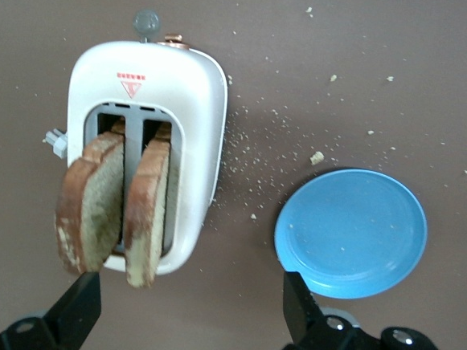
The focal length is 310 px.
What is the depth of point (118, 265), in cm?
31.0
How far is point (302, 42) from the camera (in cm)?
38.2
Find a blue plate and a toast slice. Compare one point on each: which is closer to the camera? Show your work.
Blue plate: at (351, 231), depth: about 43.9 cm
Toast slice: at (144, 215), depth: about 20.8 cm
Depths: 20.8 < 43.9
Closer: toast slice
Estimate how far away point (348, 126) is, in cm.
40.4
